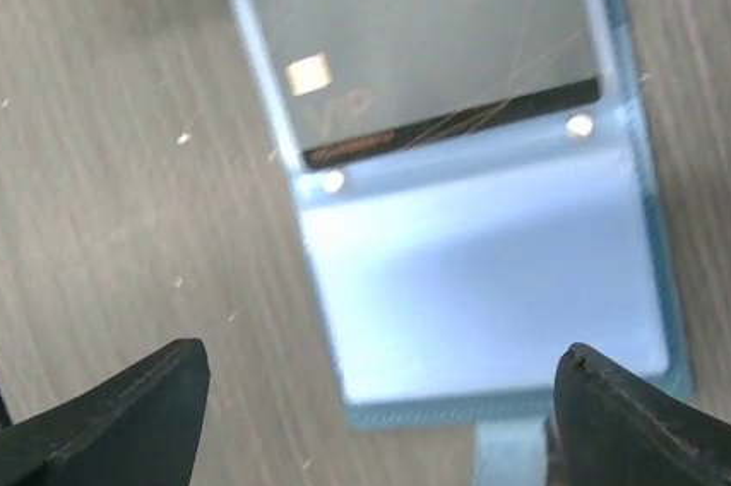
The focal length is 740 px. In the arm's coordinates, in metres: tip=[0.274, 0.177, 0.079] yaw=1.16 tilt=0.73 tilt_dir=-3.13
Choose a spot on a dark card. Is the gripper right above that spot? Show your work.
Dark card: at (421, 47)
Going straight down, the gripper lands at: (454, 289)
Gap right in the picture ≈ -0.008 m
Gap up in the picture ≈ 0.064 m
Picture right, in the arm's axes = (cos(yaw), sin(yaw)) = (cos(1.16), sin(1.16)) = (0.399, 0.917)
Picture up, in the arm's axes = (-sin(yaw), cos(yaw)) = (-0.917, 0.399)
Move = gap right · picture right + gap up · picture up = -0.008 · (0.399, 0.917) + 0.064 · (-0.917, 0.399) = (-0.062, 0.018) m
New position = tip + move = (0.274, 0.177) + (-0.062, 0.018) = (0.212, 0.195) m
Length of the move = √((-0.062)² + 0.018²) = 0.065 m
Lined up (within 0.02 m)? 0.065 ≥ 0.02, so no
